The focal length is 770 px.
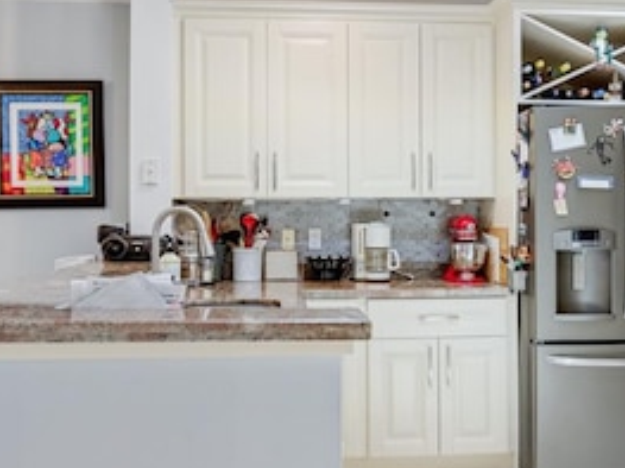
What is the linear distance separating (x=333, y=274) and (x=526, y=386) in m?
1.11

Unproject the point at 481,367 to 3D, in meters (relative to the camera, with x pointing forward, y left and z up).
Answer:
(3.65, -0.82, -0.64)

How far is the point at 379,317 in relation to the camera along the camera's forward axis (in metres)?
3.65

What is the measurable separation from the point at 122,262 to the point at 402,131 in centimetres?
151

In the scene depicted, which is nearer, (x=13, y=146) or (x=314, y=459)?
(x=314, y=459)

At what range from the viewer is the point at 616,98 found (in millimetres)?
3674

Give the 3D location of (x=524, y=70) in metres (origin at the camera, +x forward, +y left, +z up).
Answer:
(3.76, -1.06, 0.82)

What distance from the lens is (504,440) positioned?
367 cm

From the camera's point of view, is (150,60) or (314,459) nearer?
(314,459)

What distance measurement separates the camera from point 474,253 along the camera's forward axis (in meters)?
3.99

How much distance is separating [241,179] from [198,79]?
0.53m

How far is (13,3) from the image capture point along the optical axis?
13.6ft

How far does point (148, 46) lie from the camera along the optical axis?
3.75m

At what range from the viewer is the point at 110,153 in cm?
418

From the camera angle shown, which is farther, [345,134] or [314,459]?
[345,134]

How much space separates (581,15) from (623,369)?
1.72m

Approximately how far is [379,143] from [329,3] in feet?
2.43

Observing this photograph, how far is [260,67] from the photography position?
383 cm

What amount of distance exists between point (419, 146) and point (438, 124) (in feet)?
0.48

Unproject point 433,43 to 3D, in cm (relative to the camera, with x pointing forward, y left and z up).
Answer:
(387, -62, 97)

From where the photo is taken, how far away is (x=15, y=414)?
158cm
